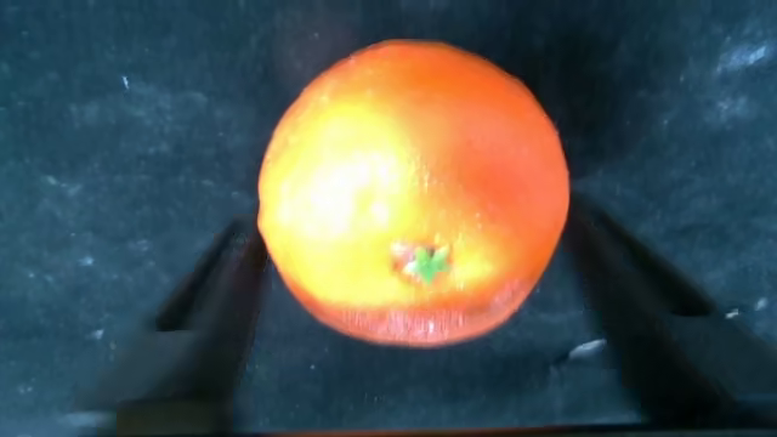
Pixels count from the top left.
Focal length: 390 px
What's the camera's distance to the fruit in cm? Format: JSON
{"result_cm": 7.1}
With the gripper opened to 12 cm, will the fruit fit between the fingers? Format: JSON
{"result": true}
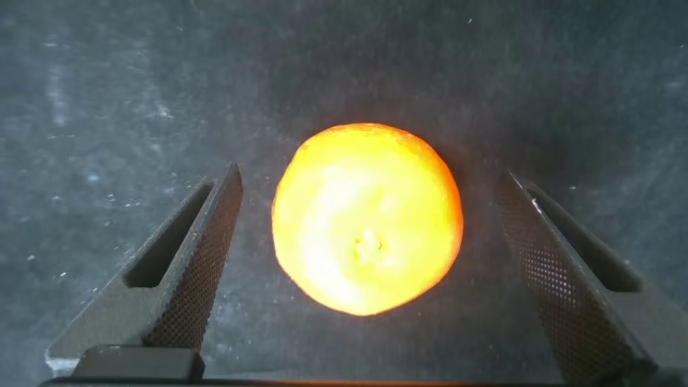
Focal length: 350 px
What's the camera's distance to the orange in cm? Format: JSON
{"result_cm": 11.3}
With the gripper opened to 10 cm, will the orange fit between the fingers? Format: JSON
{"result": true}
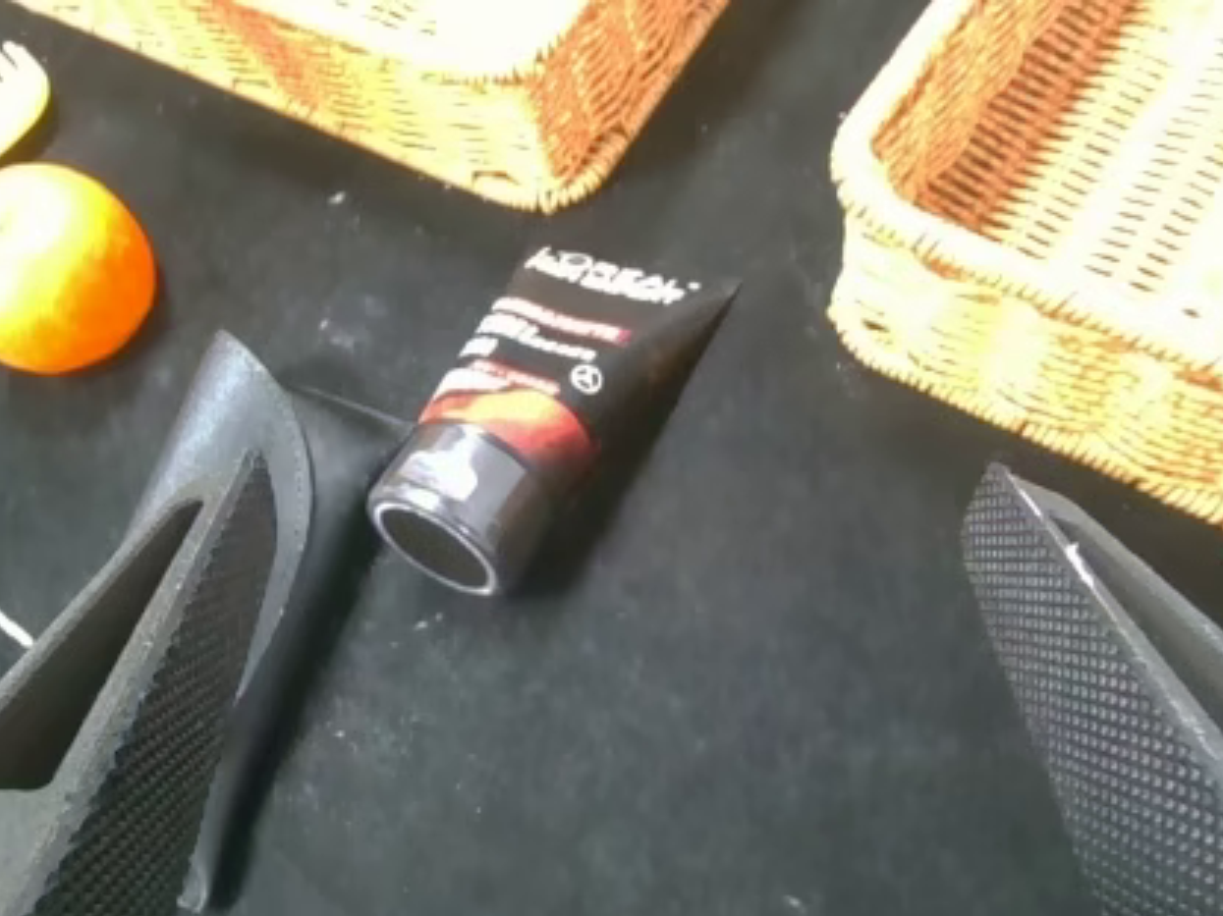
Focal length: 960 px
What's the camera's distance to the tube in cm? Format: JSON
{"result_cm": 29.1}
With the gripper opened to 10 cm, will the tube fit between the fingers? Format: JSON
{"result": true}
